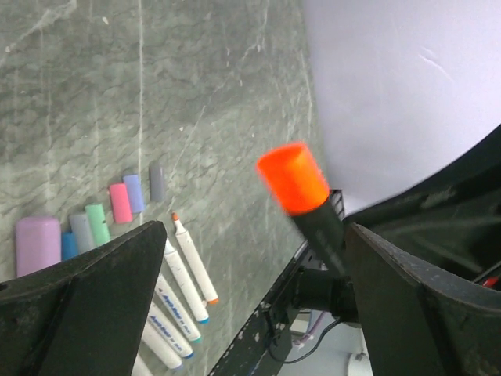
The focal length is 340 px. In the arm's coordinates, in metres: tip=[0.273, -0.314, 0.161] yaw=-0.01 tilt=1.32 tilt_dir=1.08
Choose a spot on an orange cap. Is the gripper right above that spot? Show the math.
Orange cap: pixel (289, 170)
Going straight down, the gripper lands at: (62, 230)
Gap right in the image ≈ 0.012 m
Gap up in the image ≈ 0.028 m
Image right, in the arm's axes = (cos(yaw), sin(yaw)) = (cos(-0.01), sin(-0.01)) = (1.000, -0.010)
Image up, in the arm's axes = (-sin(yaw), cos(yaw)) = (0.010, 1.000)
Move = gap right * image right + gap up * image up = 0.012 * (1.000, -0.010) + 0.028 * (0.010, 1.000) = (0.012, 0.028) m
New position = tip + move = (0.273, -0.314) + (0.012, 0.028) = (0.285, -0.286) m
Distance to move = sqrt(0.012^2 + 0.028^2) = 0.030 m
Lined up (within 0.02 m)? 0.030 >= 0.02, so no
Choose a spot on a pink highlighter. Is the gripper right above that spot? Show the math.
Pink highlighter: pixel (37, 229)
Going straight down, the gripper lands at: (62, 230)
Gap right in the image ≈ -0.021 m
Gap up in the image ≈ 0.000 m
Image right, in the arm's axes = (cos(yaw), sin(yaw)) = (cos(-0.01), sin(-0.01)) = (1.000, -0.010)
Image up, in the arm's axes = (-sin(yaw), cos(yaw)) = (0.010, 1.000)
Move = gap right * image right + gap up * image up = -0.021 * (1.000, -0.010) + 0.000 * (0.010, 1.000) = (-0.021, 0.000) m
New position = tip + move = (0.273, -0.314) + (-0.021, 0.000) = (0.252, -0.314) m
Distance to move = sqrt((-0.021)^2 + 0.000^2) = 0.021 m
Lined up (within 0.02 m)? 0.021 >= 0.02, so no
